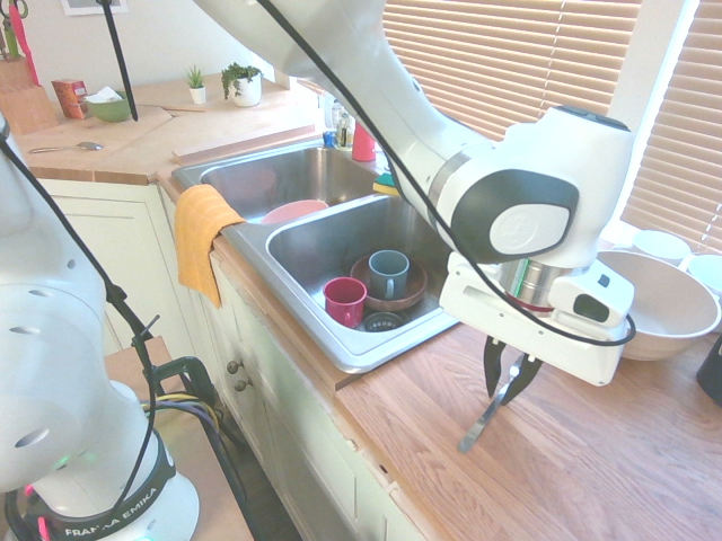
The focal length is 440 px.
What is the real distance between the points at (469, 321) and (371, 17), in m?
0.351
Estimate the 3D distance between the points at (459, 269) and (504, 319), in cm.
7.3
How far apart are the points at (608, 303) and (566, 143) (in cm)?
15.3
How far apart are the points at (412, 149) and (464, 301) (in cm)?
18.9
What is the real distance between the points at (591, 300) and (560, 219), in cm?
9.8
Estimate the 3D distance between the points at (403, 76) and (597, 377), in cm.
34.5
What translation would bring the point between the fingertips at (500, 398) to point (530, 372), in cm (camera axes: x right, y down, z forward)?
1.6, -4.6, -5.7
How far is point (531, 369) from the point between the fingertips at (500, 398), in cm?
8.0
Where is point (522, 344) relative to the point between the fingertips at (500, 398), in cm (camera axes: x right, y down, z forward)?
0.2, -8.0, -7.3
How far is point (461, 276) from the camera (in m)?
0.500
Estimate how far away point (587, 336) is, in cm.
43.4
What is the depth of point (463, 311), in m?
0.517
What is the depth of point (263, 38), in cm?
24.9
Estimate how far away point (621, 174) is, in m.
0.363
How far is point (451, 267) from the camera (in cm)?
50.7
